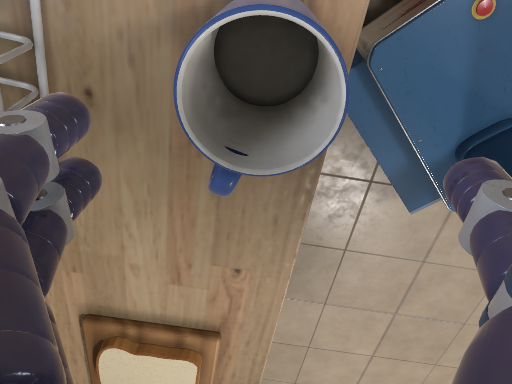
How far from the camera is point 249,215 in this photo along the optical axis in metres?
0.324

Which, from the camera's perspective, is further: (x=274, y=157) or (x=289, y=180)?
(x=289, y=180)

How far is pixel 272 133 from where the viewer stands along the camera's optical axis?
22.5 centimetres

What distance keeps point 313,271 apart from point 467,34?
3.467 feet

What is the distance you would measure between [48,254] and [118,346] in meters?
0.343

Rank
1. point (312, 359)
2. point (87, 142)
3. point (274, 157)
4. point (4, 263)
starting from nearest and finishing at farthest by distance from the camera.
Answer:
point (4, 263) < point (274, 157) < point (87, 142) < point (312, 359)

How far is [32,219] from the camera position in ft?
0.328

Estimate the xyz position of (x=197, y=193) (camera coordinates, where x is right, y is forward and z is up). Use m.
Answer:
(-0.049, 0.315, -0.001)

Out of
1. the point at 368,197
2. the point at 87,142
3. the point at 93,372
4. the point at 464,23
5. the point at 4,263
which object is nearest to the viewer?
the point at 4,263

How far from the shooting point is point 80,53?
0.257 meters

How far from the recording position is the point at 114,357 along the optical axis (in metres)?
0.402

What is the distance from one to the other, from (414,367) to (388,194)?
1.103 m

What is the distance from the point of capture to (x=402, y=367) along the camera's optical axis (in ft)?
6.347

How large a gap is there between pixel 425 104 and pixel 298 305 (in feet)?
3.645

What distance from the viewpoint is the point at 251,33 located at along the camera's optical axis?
238 mm

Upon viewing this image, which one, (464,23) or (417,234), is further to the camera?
(417,234)

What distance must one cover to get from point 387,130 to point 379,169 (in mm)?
315

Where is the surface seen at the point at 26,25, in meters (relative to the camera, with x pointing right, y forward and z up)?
(-0.152, 0.249, 0.110)

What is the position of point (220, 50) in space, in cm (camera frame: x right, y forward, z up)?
(-2.3, 24.4, 9.2)

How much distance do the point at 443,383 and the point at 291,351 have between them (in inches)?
33.23

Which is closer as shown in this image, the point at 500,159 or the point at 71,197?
the point at 71,197

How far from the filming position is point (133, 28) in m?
0.246

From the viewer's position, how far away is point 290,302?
1.711 m
